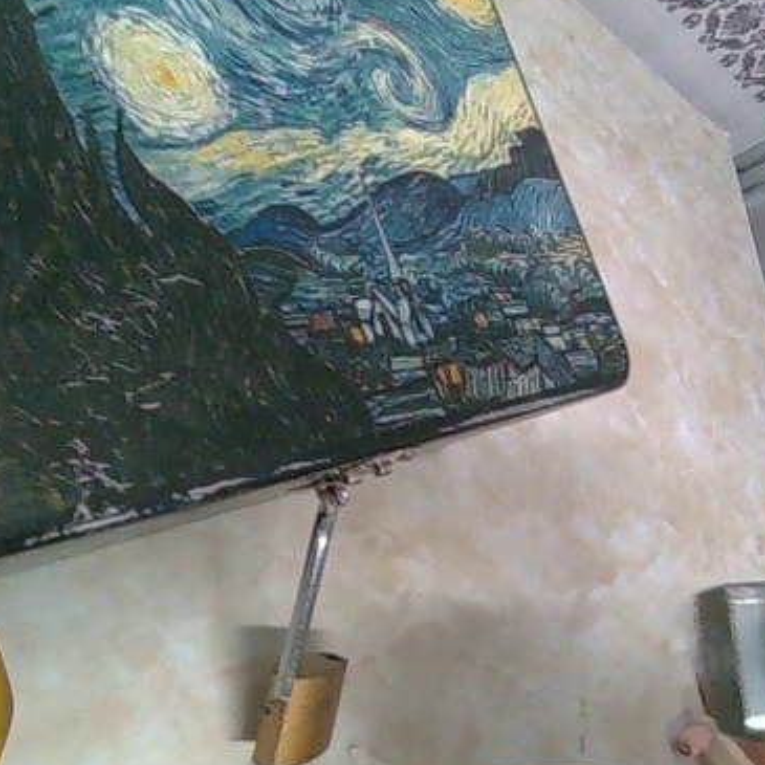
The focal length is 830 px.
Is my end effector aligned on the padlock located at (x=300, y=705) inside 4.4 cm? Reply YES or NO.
NO
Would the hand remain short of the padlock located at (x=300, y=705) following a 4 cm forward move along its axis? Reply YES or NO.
YES
